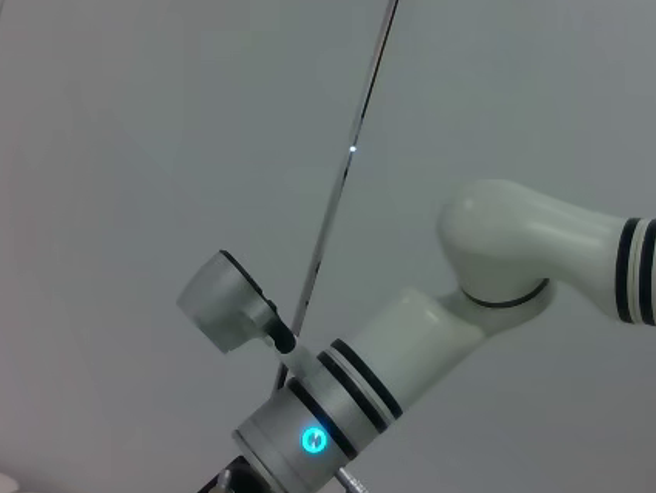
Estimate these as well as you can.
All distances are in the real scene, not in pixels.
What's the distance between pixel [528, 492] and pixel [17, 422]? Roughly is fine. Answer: About 48 cm
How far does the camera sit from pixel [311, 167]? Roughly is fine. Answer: About 88 cm
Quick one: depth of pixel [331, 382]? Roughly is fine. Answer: About 59 cm
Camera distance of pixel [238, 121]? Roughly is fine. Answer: About 89 cm
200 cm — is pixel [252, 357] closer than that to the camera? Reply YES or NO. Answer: YES
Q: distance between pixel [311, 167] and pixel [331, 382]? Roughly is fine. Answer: About 33 cm
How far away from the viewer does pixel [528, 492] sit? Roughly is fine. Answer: About 83 cm
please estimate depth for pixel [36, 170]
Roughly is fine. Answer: About 92 cm
